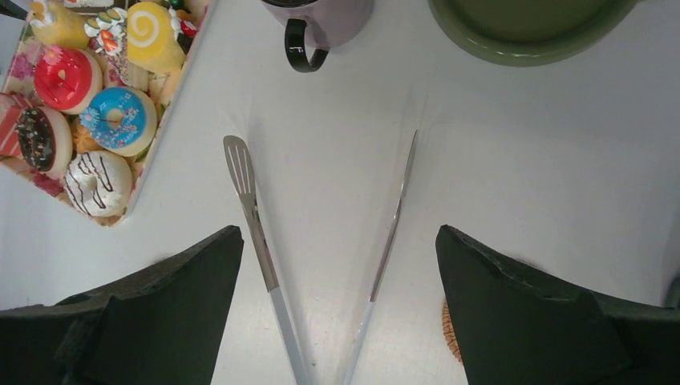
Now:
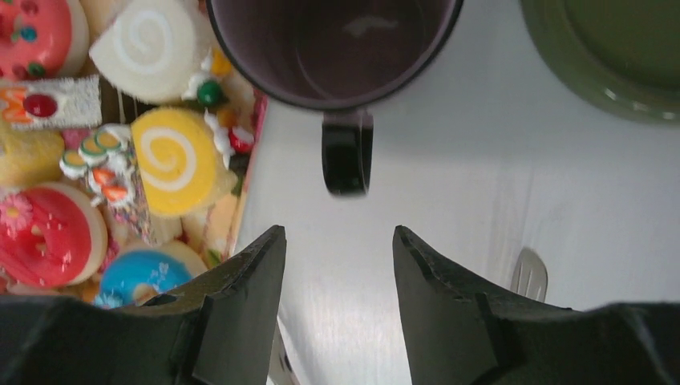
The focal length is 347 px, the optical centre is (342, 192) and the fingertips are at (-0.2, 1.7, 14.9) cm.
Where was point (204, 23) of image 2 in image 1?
out of view
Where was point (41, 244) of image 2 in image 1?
[61, 79]
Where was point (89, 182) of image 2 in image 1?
[98, 39]
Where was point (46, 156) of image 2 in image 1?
[78, 31]
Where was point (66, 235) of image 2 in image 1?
[77, 73]
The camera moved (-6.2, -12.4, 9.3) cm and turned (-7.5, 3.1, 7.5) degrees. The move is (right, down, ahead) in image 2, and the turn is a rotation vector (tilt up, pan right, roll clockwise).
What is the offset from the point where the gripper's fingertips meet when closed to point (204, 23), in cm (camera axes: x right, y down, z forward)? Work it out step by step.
In image 1: out of view, so can't triangulate
Depth ≈ 18.0 cm
Right of the camera = (x - centre x) * depth / focal length = (204 - 342) * 18.0 / 347 = -7.2 cm
Down from the camera = (y - centre y) * depth / focal length = (23 - 192) * 18.0 / 347 = -8.8 cm
From the fingertips = (right, down, depth) - fingertips = (-7.2, -8.8, 18.0) - (-0.2, 1.7, 14.9) = (-7.0, -10.5, 3.1) cm
Between the fingers? no
